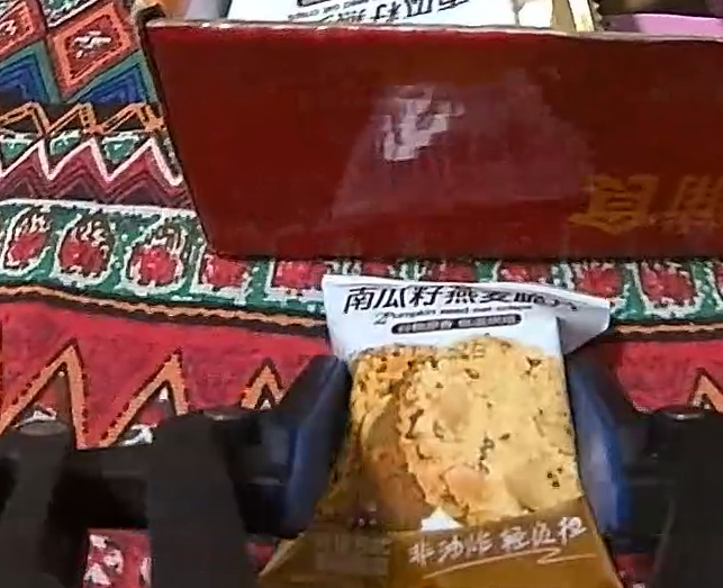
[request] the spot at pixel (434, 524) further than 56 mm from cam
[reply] Yes
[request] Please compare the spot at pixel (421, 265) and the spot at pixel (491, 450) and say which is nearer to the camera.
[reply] Looking at the spot at pixel (421, 265) and the spot at pixel (491, 450), the camera sits closer to the spot at pixel (491, 450).
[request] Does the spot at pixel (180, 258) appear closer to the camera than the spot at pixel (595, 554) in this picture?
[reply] No
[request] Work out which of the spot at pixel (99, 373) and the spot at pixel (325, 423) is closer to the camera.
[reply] Checking the spot at pixel (99, 373) against the spot at pixel (325, 423), the one with less depth is the spot at pixel (325, 423).
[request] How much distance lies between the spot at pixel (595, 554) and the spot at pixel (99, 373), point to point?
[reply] Taking depth into account, the spot at pixel (595, 554) and the spot at pixel (99, 373) are 113 mm apart.
